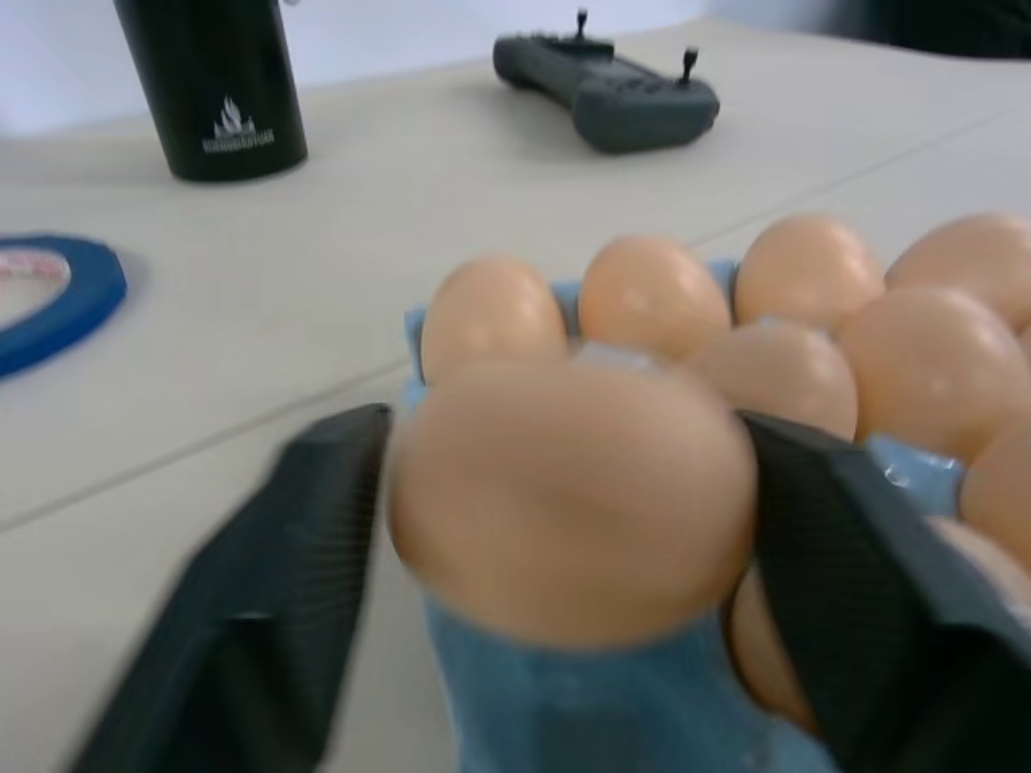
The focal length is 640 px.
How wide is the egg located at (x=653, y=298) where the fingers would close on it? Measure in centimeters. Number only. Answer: 3.9
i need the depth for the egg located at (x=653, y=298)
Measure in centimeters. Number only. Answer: 16.0
